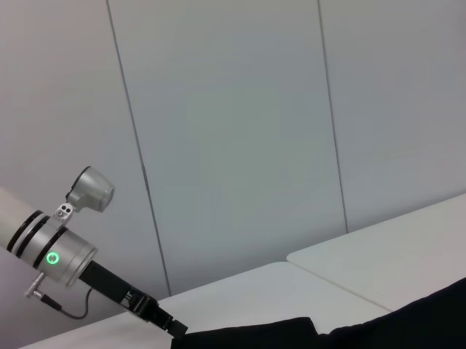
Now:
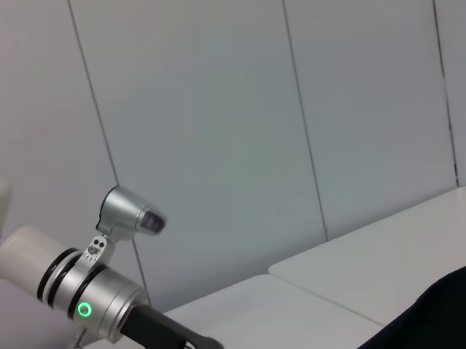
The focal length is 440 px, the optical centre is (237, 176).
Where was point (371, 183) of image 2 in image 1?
[396, 178]
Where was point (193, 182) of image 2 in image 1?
[216, 164]
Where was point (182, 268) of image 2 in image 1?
[200, 250]
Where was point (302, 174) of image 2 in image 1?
[326, 165]
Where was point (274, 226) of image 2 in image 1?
[294, 215]
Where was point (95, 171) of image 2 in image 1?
[121, 148]
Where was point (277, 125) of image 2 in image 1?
[304, 113]
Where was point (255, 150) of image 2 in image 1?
[280, 137]
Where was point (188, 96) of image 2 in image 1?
[218, 78]
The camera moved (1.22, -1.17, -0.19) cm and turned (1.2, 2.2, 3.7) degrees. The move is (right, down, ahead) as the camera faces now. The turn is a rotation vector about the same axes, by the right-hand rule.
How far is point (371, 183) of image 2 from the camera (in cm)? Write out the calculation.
In image 1: (396, 178)
Lens distortion: small
With the camera's turn undone = (396, 178) rotated by (-1.2, -2.2, -3.7) degrees = (377, 178)
Disparity in x = 377 - 371 = 6 px, too small to triangulate
Depth ≈ 99.6 cm
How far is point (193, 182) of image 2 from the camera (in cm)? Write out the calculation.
In image 1: (216, 164)
Lens distortion: small
With the camera's turn undone = (216, 164) rotated by (-1.2, -2.2, -3.7) degrees = (199, 175)
Disparity in y = 175 - 182 = -7 px, too small to triangulate
Depth ≈ 83.8 cm
